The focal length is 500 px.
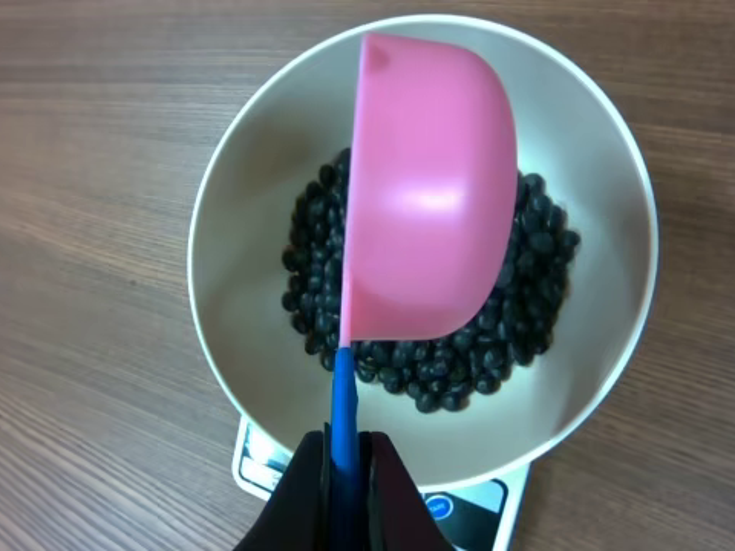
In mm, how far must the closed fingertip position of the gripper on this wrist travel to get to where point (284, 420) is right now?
104

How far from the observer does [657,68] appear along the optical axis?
24.6 cm

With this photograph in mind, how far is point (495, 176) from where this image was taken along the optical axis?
10.3 centimetres

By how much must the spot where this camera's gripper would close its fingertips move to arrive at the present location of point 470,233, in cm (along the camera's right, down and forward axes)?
(2.5, -4.3, 0.8)

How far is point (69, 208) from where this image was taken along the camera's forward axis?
36.9 centimetres

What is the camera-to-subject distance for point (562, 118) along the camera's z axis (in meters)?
0.178

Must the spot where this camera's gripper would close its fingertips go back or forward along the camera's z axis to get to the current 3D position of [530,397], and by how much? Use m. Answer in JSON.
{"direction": "forward", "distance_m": 0.097}

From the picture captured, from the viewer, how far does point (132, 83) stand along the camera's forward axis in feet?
1.182

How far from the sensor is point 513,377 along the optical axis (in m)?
0.211

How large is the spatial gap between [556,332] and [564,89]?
0.312 feet

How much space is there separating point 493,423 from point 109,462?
0.907 ft

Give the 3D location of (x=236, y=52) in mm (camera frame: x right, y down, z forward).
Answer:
(-89, -151, 331)

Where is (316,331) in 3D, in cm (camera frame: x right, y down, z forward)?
(-2.4, 2.6, 23.5)

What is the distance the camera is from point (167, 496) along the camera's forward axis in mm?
315

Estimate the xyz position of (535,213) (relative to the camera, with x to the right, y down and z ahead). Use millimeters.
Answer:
(70, -26, 211)

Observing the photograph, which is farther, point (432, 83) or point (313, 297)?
point (313, 297)

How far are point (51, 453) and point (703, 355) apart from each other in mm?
414

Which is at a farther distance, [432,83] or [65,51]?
[65,51]

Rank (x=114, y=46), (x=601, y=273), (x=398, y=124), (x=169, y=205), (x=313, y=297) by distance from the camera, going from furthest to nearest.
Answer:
1. (x=114, y=46)
2. (x=169, y=205)
3. (x=313, y=297)
4. (x=601, y=273)
5. (x=398, y=124)

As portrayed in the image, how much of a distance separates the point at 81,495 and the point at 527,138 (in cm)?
36.5

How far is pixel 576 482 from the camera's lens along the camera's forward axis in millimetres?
239

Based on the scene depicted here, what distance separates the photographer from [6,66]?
0.412 meters

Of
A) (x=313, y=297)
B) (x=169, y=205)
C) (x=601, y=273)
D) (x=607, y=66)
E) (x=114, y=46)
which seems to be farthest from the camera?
(x=114, y=46)

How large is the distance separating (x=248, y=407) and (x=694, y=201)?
0.722 feet

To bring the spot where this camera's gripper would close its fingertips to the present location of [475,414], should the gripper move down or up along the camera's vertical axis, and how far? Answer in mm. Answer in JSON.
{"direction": "down", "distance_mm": 22}

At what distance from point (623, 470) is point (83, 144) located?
16.21 inches

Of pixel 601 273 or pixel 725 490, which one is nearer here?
pixel 601 273
